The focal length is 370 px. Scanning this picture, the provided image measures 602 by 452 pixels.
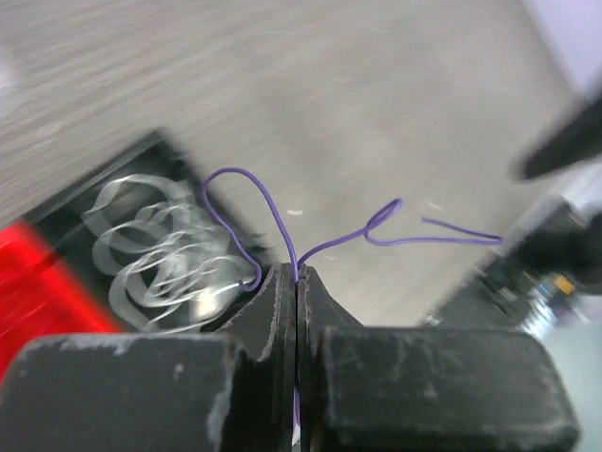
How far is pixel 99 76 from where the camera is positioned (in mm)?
354

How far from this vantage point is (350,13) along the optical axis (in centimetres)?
46.4

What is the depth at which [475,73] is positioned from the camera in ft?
1.723

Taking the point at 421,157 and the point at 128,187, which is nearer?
the point at 128,187

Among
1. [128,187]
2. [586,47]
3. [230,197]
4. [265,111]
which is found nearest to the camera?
[128,187]

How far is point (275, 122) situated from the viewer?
16.11 inches

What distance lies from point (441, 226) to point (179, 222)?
313 millimetres

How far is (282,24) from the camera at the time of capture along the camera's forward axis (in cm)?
42.9

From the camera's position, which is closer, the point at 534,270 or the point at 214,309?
the point at 214,309

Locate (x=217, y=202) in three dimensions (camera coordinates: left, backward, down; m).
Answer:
(0.068, -0.304, -0.019)

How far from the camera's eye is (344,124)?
1.440 feet

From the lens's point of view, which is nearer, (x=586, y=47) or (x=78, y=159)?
(x=78, y=159)

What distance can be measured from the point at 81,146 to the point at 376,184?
0.308m

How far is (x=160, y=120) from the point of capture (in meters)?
0.367

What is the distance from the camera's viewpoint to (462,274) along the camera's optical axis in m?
0.468

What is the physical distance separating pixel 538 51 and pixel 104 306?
69.4 cm

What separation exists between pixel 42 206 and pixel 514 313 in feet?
1.723

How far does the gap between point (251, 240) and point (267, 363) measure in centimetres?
26.5

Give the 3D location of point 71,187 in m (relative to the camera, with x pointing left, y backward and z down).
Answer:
(0.163, -0.264, -0.027)

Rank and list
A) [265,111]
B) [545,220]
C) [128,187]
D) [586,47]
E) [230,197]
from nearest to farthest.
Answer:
[128,187] < [230,197] < [265,111] < [545,220] < [586,47]

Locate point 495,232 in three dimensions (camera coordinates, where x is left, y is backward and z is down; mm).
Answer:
(-261, -496, 9)

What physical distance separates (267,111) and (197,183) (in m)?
0.148

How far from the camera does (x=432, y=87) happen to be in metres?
0.493
